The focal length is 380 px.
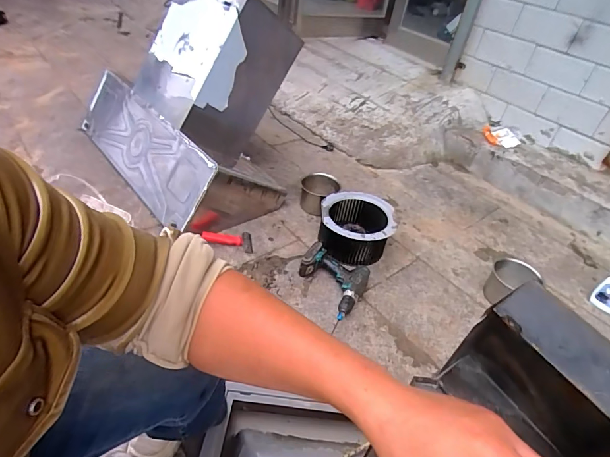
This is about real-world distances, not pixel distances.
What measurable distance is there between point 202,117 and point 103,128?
554mm

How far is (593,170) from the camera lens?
1804mm

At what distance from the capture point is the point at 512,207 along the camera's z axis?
167.2 centimetres

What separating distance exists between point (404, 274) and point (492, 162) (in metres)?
0.926

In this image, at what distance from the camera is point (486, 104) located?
206.6 cm

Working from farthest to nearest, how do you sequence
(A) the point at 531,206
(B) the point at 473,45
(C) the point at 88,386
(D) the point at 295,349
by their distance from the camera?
(B) the point at 473,45
(A) the point at 531,206
(C) the point at 88,386
(D) the point at 295,349

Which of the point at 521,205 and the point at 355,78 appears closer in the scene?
the point at 521,205

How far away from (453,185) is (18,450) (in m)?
1.776

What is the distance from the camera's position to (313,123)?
2012 mm

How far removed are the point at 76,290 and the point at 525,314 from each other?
32.6 cm

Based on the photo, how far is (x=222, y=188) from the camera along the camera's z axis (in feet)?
4.631

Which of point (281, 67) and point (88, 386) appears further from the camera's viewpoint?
point (281, 67)

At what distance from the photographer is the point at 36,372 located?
23.9 cm

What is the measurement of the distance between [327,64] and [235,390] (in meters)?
2.161

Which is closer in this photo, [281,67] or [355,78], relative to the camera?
[281,67]

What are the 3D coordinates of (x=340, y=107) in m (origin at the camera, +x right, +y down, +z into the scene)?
(0.200, -0.672, 2.093)

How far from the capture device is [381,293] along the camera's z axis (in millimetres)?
1163

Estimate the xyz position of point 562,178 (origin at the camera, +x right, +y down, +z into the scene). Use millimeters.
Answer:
(1157, -227, 1655)

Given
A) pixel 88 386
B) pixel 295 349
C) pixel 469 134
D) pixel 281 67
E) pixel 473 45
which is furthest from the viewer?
pixel 473 45

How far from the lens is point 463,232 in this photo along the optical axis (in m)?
1.475

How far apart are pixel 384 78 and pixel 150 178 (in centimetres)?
158.5

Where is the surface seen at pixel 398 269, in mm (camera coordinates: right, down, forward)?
(316, 138, 1258)

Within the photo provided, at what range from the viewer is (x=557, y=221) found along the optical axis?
5.366ft
